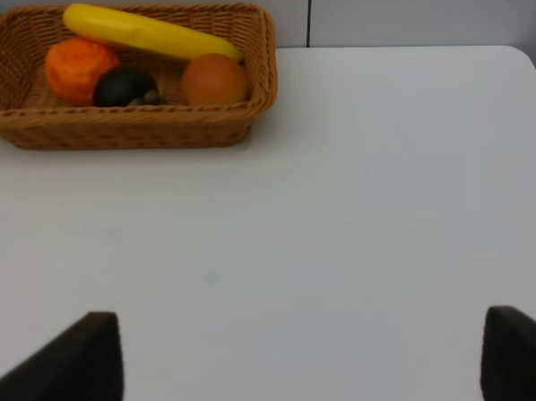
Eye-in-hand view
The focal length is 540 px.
> How far ahead of the fingertips is the tan basket seen at column 134, row 124, measured along the gripper's pointing direction? [inches]
15.0
> Looking at the image, is the tan basket seen at column 134, row 124 situated on the gripper's left or right?
left
